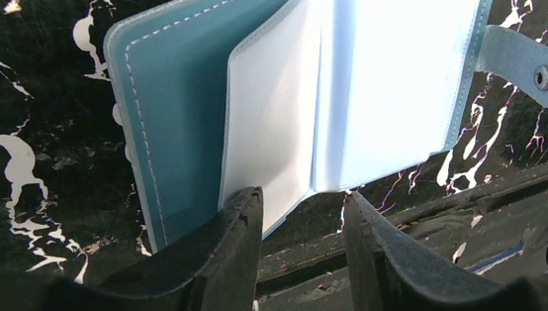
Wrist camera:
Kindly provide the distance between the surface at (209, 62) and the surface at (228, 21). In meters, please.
0.014 m
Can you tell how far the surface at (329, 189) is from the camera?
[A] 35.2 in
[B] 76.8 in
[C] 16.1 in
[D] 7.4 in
D
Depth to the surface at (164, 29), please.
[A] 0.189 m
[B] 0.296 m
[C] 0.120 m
C
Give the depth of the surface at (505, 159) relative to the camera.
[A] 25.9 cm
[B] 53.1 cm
A
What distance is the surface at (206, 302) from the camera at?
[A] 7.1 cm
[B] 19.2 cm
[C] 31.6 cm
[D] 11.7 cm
A
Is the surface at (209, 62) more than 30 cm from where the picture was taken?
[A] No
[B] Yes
A
